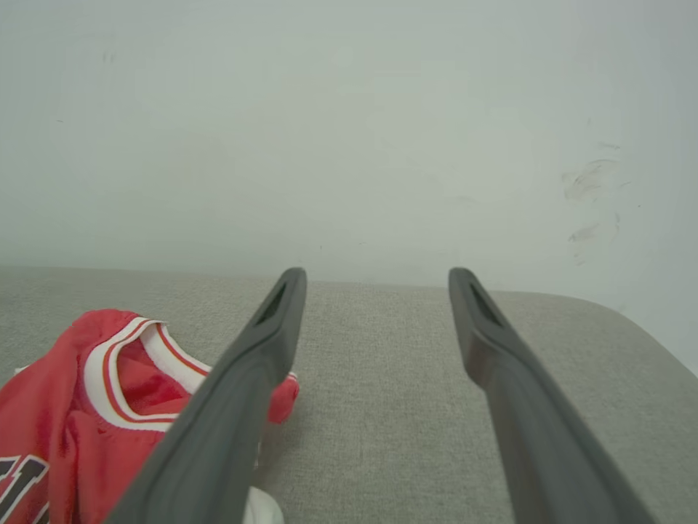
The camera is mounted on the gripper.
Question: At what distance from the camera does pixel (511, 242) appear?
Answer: Around 588 millimetres.

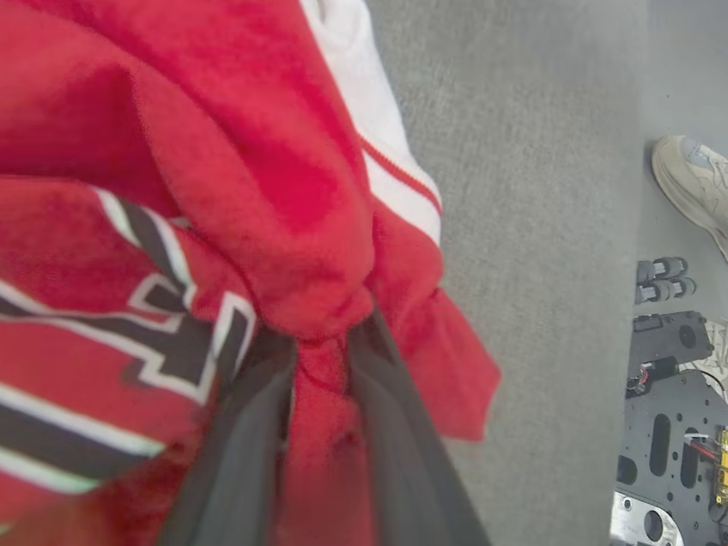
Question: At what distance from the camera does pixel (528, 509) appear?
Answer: Around 132 millimetres.

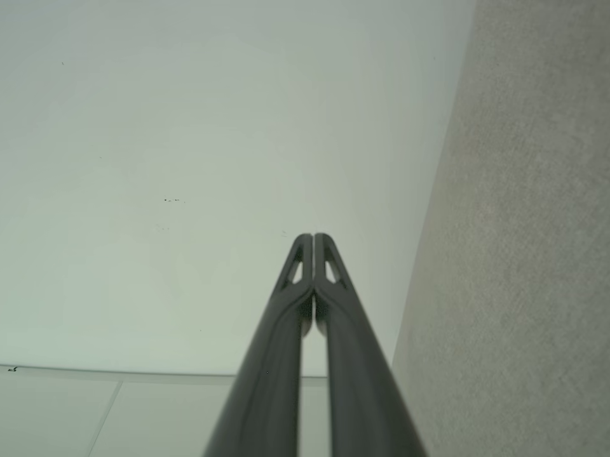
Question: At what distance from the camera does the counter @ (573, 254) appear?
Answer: Around 156 millimetres.

